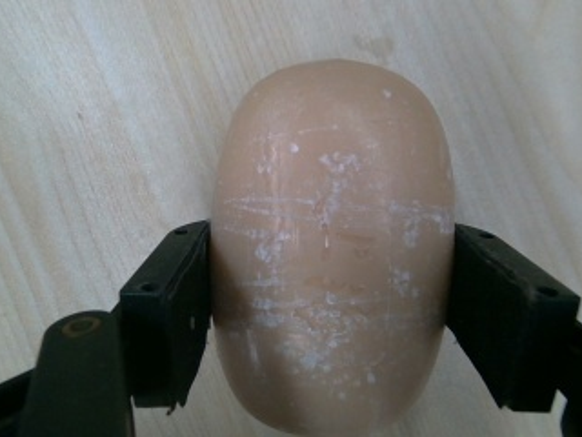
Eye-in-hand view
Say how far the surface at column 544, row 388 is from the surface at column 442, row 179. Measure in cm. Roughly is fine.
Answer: 4 cm.
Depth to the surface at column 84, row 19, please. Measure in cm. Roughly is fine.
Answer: 12 cm.
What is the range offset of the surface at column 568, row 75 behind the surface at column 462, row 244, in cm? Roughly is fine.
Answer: 4 cm.
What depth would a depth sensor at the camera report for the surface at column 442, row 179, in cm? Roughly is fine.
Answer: 8 cm.
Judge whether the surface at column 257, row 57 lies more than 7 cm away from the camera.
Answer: Yes.
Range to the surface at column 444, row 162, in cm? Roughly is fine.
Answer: 8 cm.
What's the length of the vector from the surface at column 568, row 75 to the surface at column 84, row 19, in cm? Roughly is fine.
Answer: 15 cm.
